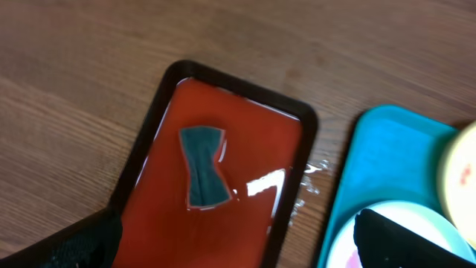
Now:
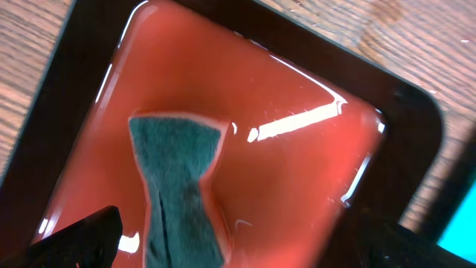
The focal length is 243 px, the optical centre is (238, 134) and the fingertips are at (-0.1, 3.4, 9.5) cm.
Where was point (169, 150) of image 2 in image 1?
[199, 140]
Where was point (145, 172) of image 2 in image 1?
[188, 153]
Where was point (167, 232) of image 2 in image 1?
[200, 179]
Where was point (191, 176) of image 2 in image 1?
[210, 153]
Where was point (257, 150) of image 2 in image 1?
[240, 143]
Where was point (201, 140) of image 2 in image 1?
[213, 135]
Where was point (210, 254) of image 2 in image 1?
[222, 193]
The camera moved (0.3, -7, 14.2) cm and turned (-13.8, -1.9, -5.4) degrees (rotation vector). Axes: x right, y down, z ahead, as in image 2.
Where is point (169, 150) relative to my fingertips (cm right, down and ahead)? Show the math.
In image 1: (199, 140)
Lens distortion: small
With the camera's turn undone = (199, 140) rotated by (13.8, 1.9, 5.4) degrees = (209, 77)
Shift in y = 77 - 150 = -73 px
Pixels from centre = 77 - 134 = -57 px
Depth = (focal length * move down - pixels from centre * move ahead) / shift = (243 * (-7) - (-57) * 14.2) / (-73) = (-1701 - (-809.4)) / (-73) = -891.6 / (-73) = 12.2 cm
Right of the camera = (x - centre x) * depth / focal length = (169 - 238) * 12.2 / 243 = -3.5 cm
Down from the camera = (y - centre y) * depth / focal length = (150 - 134) * 12.2 / 243 = 0.8 cm
From the fingertips = (right, down, depth) - fingertips = (-3.5, 0.8, 12.2) - (-0.1, 3.4, 9.5) = (-3.4, -2.6, 2.7) cm
Between the fingers? no
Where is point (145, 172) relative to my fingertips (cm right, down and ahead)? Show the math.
In image 1: (188, 153)
Lens distortion: small
With the camera's turn undone = (188, 153) rotated by (13.8, 1.9, 5.4) degrees = (197, 90)
Shift in y = 90 - 172 = -82 px
Pixels from centre = 90 - 134 = -44 px
Depth = (focal length * move down - pixels from centre * move ahead) / shift = (243 * (-7) - (-44) * 14.2) / (-82) = (-1701 - (-624.8)) / (-82) = -1076.2 / (-82) = 13.1 cm
Right of the camera = (x - centre x) * depth / focal length = (145 - 238) * 13.1 / 243 = -5.0 cm
Down from the camera = (y - centre y) * depth / focal length = (172 - 134) * 13.1 / 243 = 2.0 cm
From the fingertips = (right, down, depth) - fingertips = (-5.0, 2.0, 13.1) - (-0.1, 3.4, 9.5) = (-4.9, -1.4, 3.6) cm
Between the fingers? no
